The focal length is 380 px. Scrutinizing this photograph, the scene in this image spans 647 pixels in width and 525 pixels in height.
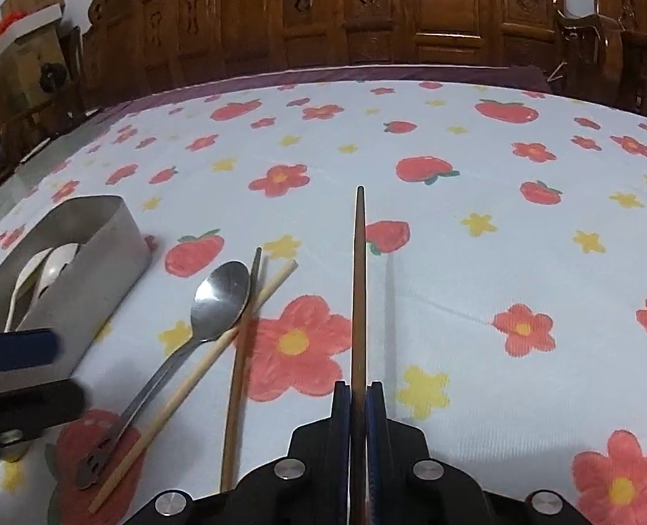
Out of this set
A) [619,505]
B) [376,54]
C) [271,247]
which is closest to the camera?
[619,505]

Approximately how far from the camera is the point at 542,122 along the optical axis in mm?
368

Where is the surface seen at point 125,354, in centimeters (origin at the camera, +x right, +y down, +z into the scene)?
(-12.8, 5.5, 21.6)

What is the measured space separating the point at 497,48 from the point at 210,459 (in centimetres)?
118.6

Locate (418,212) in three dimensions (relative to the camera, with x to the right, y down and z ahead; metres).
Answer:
(0.067, -0.037, 0.267)

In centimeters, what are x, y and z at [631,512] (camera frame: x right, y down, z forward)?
(13.0, 10.3, 9.4)

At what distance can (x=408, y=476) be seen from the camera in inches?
2.91

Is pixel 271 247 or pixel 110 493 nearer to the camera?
pixel 110 493

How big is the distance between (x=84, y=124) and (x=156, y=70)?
1.325 feet

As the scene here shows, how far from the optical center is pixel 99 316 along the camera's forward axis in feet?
0.767

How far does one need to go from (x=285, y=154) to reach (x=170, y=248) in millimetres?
157

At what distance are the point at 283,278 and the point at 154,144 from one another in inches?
15.74

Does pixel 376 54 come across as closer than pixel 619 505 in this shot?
No

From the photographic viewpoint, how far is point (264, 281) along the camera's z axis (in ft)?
0.788

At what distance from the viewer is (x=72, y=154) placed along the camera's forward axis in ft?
2.119

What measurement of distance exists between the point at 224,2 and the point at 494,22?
950mm

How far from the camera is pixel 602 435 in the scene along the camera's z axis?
125 millimetres

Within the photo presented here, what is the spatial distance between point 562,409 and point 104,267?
0.941 ft

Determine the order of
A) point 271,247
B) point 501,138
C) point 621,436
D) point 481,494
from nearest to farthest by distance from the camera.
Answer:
1. point 481,494
2. point 621,436
3. point 271,247
4. point 501,138

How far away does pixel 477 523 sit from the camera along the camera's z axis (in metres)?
0.055

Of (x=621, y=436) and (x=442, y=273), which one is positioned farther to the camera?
(x=442, y=273)

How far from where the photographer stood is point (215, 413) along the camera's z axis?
0.175 m

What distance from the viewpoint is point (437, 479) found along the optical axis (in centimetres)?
7.0
